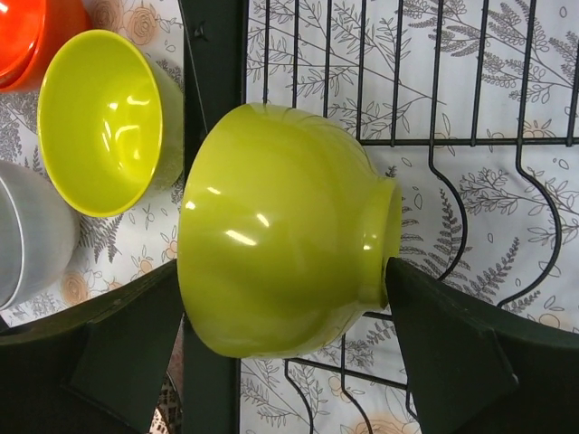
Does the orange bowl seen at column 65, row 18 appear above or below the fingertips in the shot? above
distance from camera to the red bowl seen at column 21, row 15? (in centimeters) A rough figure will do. 25 cm
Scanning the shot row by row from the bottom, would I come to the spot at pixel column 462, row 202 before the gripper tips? no
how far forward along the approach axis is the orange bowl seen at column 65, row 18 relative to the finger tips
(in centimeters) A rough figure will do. 17 cm
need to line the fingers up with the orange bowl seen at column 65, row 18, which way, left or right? left
